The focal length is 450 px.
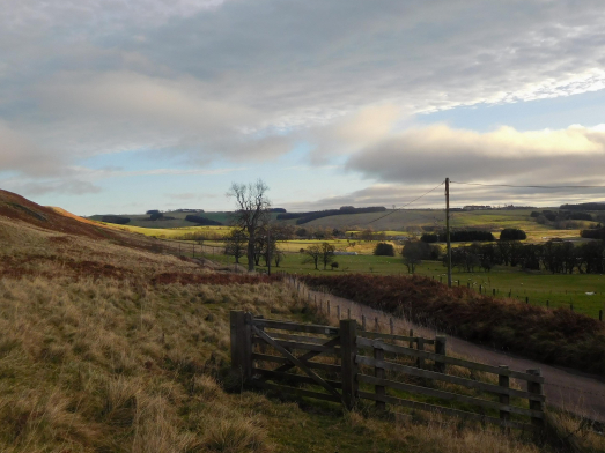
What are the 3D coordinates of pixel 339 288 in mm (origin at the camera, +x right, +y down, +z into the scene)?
(3264, 5471, 39727)

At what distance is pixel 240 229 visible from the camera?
210ft

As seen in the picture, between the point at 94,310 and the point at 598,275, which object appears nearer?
the point at 94,310

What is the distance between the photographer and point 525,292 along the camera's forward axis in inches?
1488

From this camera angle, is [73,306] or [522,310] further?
[522,310]

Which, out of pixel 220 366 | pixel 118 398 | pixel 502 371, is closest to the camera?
pixel 118 398

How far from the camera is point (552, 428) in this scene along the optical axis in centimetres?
709

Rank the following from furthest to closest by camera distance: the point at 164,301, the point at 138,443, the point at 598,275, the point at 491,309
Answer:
the point at 598,275
the point at 491,309
the point at 164,301
the point at 138,443

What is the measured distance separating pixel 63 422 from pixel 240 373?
4133 mm

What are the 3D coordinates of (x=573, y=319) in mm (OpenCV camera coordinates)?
(10703, 3692, 17748)

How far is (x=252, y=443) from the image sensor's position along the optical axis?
5.33 m

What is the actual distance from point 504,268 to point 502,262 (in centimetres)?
322

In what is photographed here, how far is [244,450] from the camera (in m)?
5.18

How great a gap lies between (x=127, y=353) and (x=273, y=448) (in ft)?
14.7

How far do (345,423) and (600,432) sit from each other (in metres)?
4.74

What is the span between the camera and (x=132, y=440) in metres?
4.73

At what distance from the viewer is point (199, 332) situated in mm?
12322

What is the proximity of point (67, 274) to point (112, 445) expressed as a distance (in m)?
15.8

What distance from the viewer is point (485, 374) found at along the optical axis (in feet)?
38.4

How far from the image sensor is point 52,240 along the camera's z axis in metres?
36.7

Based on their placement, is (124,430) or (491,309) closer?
(124,430)

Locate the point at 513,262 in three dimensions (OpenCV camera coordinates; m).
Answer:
(31.24, 5.45, 66.82)

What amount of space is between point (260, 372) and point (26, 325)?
439 cm
